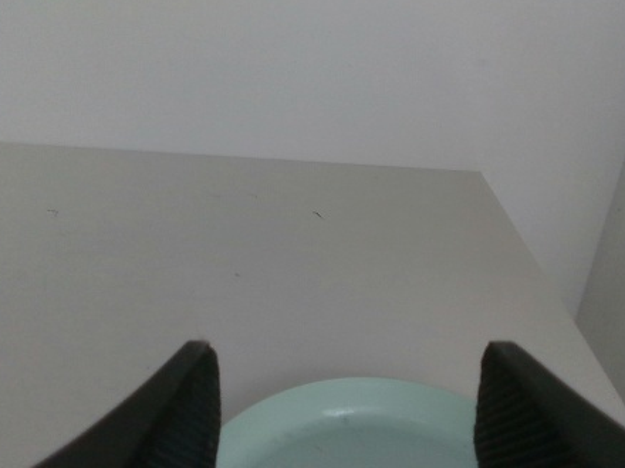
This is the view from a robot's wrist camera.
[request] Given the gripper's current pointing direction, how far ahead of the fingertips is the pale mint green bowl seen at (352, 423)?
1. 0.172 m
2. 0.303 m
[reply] 1
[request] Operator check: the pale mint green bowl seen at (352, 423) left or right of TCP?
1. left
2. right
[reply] 2
